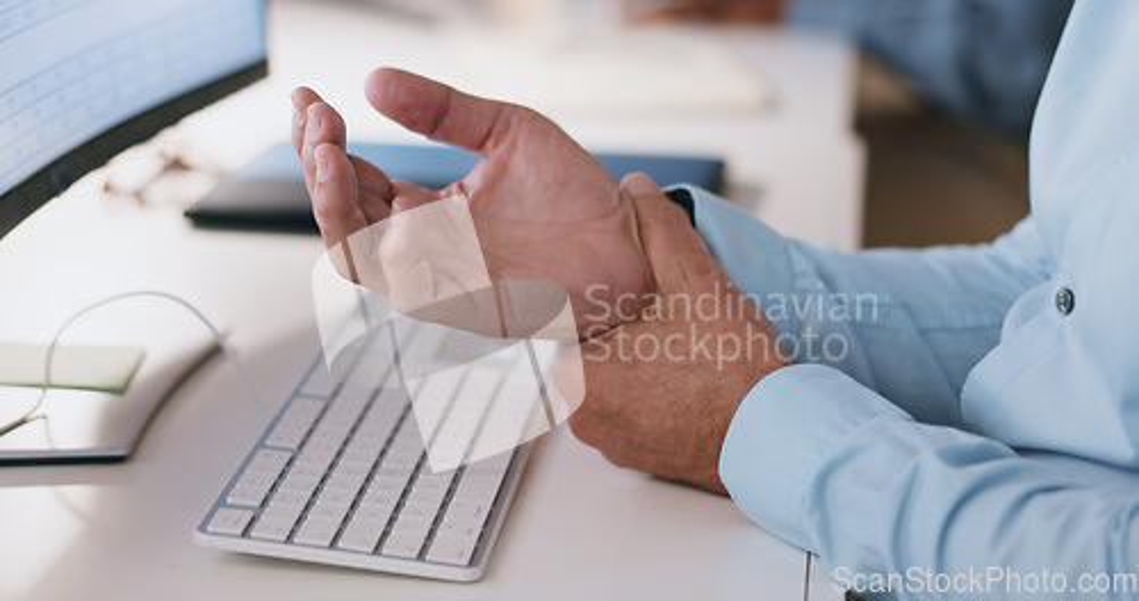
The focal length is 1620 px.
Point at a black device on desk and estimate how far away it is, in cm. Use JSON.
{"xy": [402, 162], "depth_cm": 96.5}
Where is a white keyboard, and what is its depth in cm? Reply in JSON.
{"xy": [388, 465], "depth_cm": 68.1}
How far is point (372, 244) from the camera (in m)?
0.672
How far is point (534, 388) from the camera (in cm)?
74.8
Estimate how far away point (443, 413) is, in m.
0.723
